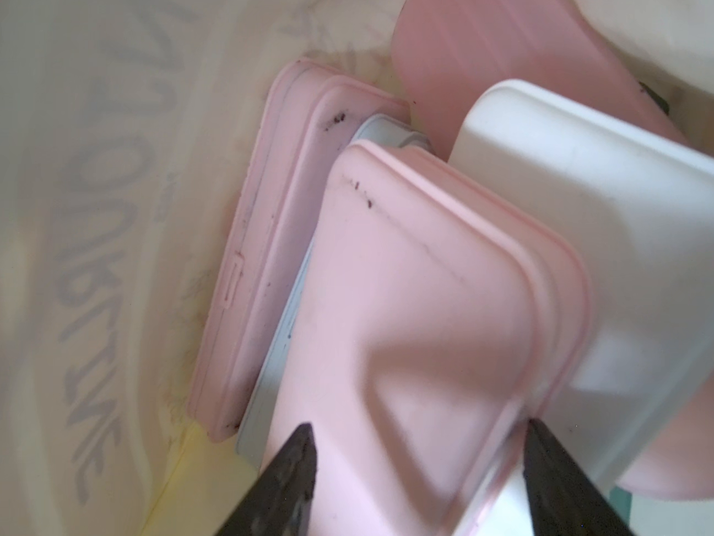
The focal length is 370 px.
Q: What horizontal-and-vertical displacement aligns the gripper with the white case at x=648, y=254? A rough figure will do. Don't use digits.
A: Six centimetres to the right and four centimetres up
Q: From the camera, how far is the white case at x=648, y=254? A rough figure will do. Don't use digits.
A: Nine centimetres
